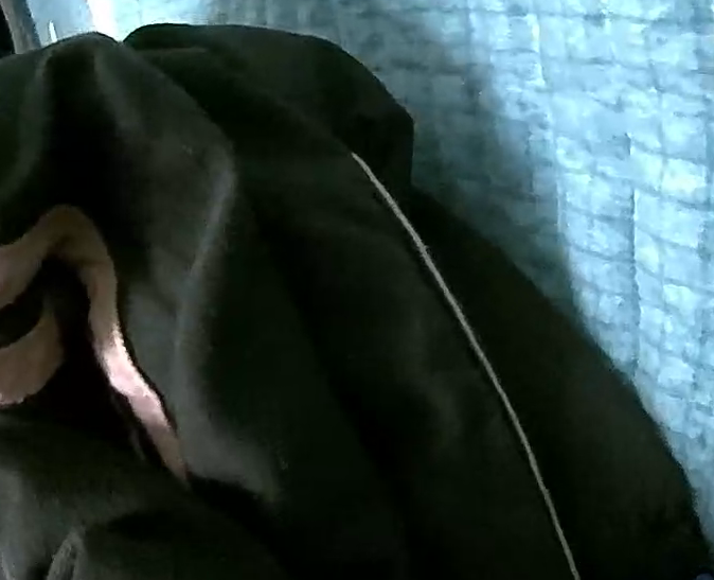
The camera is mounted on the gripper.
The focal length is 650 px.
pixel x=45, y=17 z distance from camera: 694 mm
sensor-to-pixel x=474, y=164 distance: 162 mm
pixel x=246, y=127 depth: 120 mm
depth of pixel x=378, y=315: 110 mm
